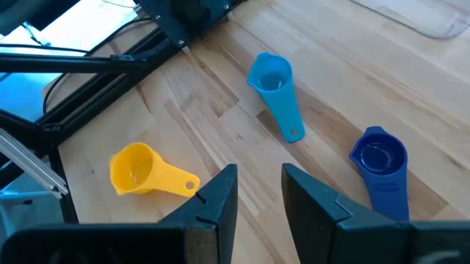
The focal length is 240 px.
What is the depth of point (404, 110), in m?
0.301
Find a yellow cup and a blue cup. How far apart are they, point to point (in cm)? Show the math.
Yellow cup: pixel (129, 161), depth ≈ 35.9 cm
Blue cup: pixel (269, 76), depth ≈ 36.9 cm
Gap in the image plane ≈ 25.0 cm
Depth gap = 36.9 − 35.9 = 1.0 cm
Straight-line distance = √(gap in the image plane² + depth gap²) = √(25.0² + 1.0²) = 25.0 cm
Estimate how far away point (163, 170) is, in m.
0.318
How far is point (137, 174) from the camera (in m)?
0.363
